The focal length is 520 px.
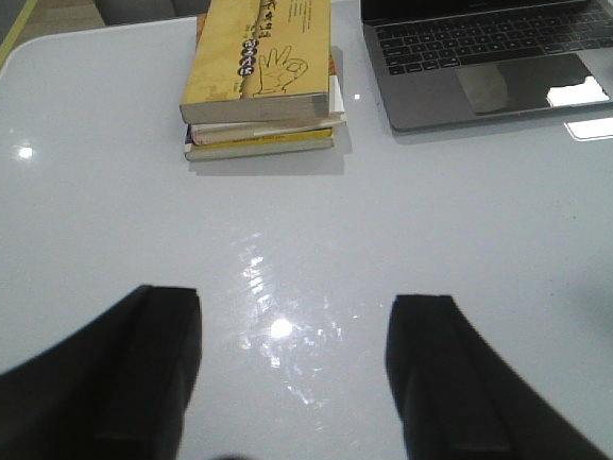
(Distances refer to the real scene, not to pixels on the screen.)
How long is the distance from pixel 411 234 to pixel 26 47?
1.983ft

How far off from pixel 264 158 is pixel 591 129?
0.33m

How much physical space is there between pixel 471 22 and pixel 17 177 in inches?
21.74

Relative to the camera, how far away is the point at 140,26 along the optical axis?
0.72 metres

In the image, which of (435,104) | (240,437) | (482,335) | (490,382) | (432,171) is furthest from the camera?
(435,104)

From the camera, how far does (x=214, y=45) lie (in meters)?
0.56

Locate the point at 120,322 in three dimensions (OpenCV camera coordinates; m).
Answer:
(-0.034, 0.017, 0.095)

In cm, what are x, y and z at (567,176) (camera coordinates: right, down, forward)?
(23.8, -4.9, 48.1)

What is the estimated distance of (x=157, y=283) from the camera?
44.6 cm

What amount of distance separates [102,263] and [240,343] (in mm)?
154

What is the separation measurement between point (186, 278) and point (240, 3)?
0.35m

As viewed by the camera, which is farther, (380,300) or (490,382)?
(380,300)

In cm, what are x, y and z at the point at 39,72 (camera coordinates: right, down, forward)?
(-34.7, -20.5, 67.0)

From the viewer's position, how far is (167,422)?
3.36 inches

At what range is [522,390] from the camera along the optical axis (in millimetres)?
84

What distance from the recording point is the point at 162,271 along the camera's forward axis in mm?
452

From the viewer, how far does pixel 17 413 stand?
0.07m

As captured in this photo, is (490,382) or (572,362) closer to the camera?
(490,382)

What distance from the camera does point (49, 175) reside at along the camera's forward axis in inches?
21.37

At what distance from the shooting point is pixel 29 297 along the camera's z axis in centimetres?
44.7

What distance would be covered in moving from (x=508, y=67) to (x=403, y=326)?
0.55m

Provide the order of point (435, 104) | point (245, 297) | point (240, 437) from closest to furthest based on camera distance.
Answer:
point (240, 437)
point (245, 297)
point (435, 104)

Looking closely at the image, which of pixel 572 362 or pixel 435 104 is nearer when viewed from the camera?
pixel 572 362
